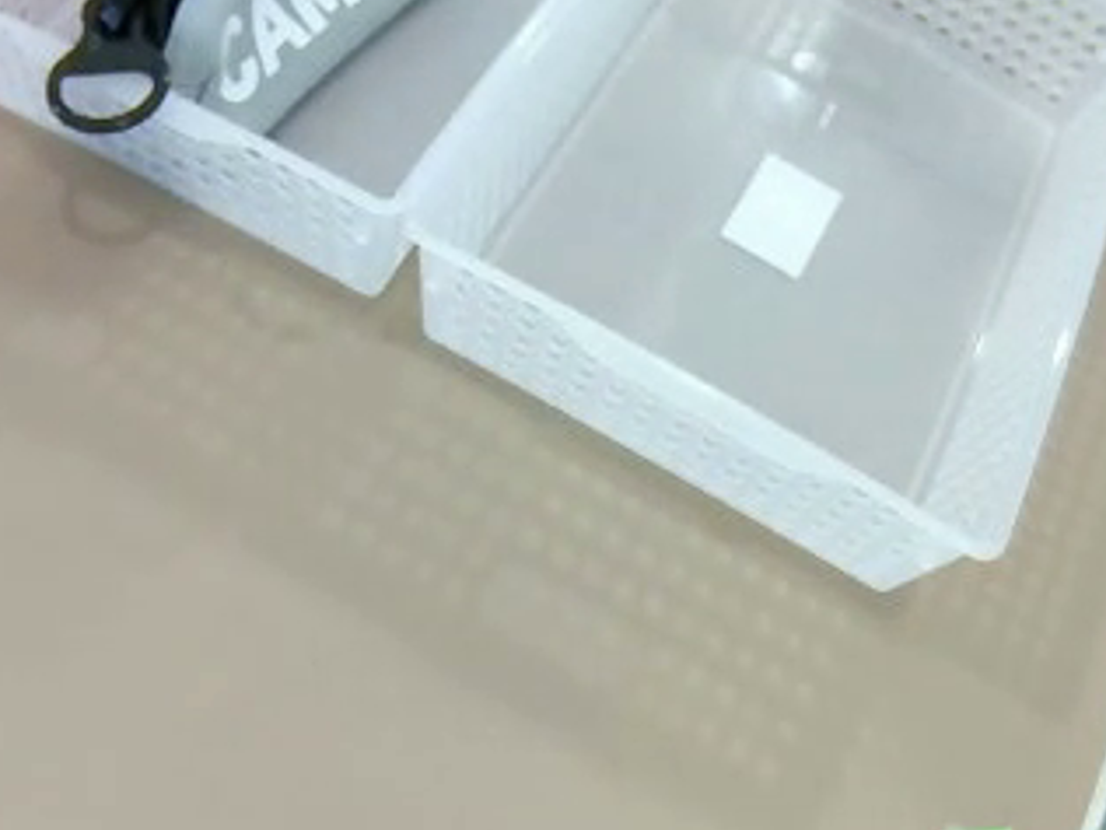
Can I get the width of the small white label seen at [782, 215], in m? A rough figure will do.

About 0.04 m.

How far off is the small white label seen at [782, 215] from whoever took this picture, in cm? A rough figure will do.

About 49 cm.

